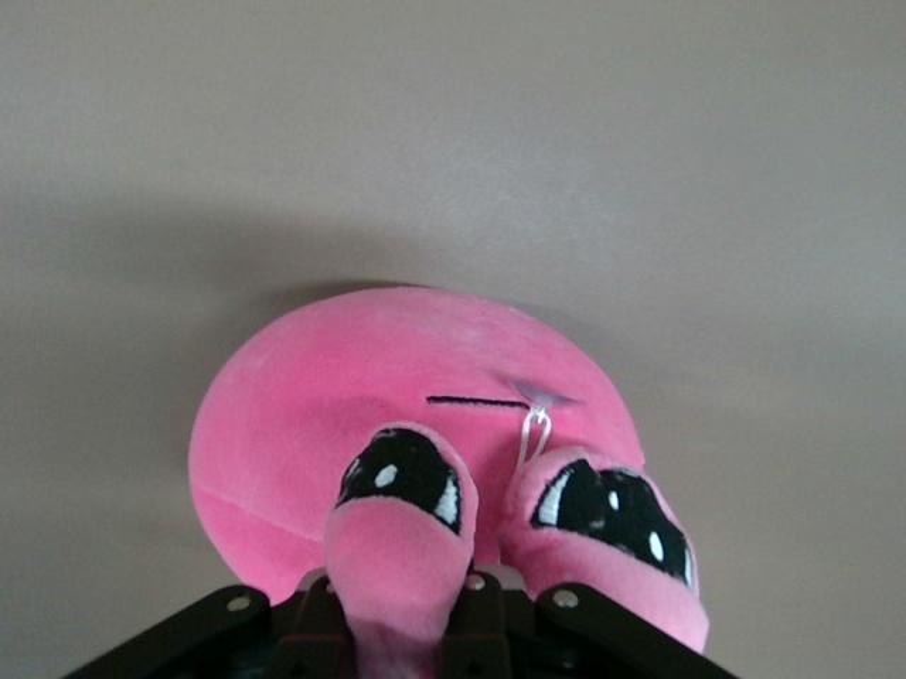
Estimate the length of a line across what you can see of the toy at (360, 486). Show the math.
True span ~ 19.0 cm
Endpoints: (194, 502), (643, 459)
Span in the image = sqrt((643 - 194)**2 + (502 - 459)**2) = 451 px
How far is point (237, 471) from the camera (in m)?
0.209
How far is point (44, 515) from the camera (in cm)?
28.2
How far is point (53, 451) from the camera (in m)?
0.275
